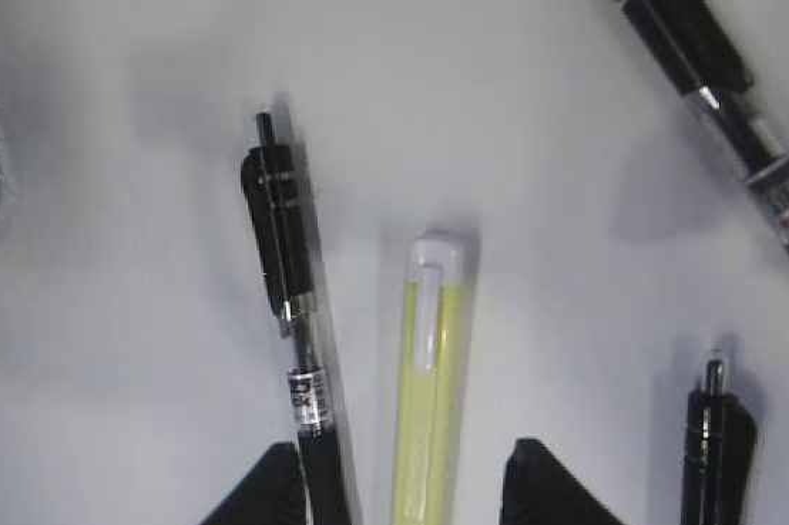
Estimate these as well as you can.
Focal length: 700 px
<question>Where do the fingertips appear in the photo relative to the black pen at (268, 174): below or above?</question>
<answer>below</answer>
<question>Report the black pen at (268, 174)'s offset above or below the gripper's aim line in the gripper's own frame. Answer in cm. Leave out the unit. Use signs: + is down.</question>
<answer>-2.8</answer>
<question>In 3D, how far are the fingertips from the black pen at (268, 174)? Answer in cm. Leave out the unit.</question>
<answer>10.4</answer>
